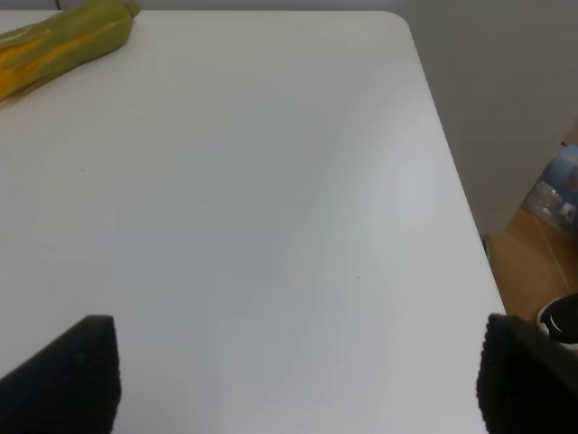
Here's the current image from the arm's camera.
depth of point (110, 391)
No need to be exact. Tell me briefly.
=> The depth is 116 millimeters.
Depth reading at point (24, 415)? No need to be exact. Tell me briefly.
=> 80 millimeters, roughly.
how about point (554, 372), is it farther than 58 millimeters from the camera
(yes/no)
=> yes
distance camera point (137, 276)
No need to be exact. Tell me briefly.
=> 384 millimeters, roughly.
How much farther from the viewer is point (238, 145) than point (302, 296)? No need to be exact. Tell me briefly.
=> About 95 millimeters further away.
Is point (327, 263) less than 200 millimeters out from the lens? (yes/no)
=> no
